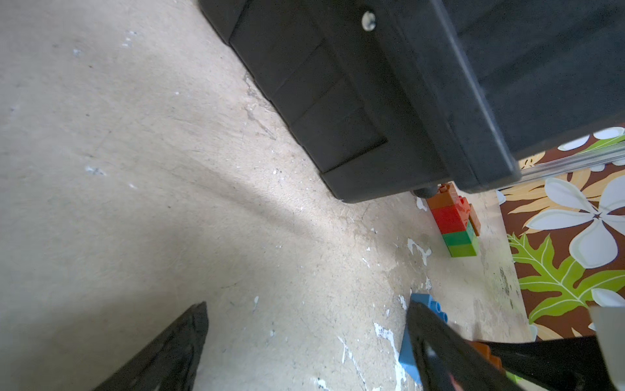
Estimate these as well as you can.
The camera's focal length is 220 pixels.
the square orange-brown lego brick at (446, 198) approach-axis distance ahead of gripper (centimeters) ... 20.1
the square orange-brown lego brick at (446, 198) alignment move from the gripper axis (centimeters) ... right by 18.6 / down by 5.5
